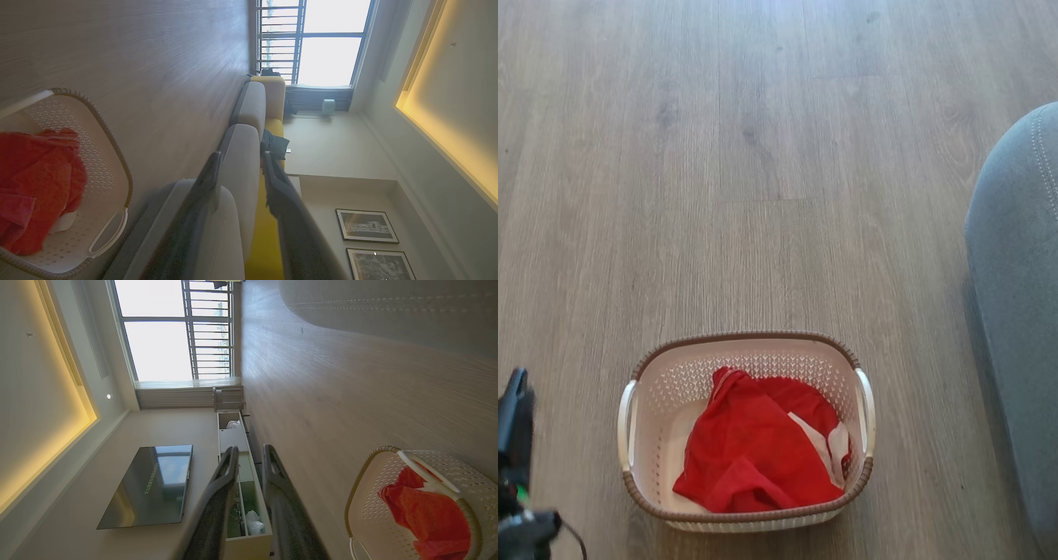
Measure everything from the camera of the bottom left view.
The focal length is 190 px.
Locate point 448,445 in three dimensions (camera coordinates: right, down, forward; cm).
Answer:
(42.1, 5.4, 39.1)

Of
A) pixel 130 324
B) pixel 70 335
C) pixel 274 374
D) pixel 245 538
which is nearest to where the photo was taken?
pixel 245 538

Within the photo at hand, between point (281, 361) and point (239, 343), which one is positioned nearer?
point (281, 361)

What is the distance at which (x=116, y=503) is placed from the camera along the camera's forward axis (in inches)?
75.62

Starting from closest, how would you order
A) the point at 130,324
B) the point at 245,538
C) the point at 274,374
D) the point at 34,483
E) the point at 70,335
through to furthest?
the point at 245,538, the point at 274,374, the point at 34,483, the point at 70,335, the point at 130,324

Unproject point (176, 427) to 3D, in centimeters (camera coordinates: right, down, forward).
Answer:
(-120.1, 13.8, 322.7)

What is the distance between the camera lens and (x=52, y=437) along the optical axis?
2523 millimetres

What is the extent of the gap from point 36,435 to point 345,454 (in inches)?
134.52

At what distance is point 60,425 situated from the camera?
2642 millimetres

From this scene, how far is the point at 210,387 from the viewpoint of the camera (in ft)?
11.87

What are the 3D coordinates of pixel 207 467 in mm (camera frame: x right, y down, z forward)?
(-506, 587, 2382)

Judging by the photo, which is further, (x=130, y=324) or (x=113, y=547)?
(x=130, y=324)

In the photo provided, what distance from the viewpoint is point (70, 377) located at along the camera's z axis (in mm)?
2858

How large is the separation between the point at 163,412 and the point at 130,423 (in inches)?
23.62

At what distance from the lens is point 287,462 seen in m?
1.41

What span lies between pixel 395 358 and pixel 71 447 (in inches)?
137.14

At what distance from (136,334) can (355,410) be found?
3969mm

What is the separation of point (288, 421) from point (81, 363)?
11.292ft

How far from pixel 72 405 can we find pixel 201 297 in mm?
2680

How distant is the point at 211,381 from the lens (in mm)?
3759

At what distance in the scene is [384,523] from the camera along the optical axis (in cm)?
47.9

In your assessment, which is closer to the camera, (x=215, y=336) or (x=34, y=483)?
(x=34, y=483)

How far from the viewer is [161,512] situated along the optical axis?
1.80 meters
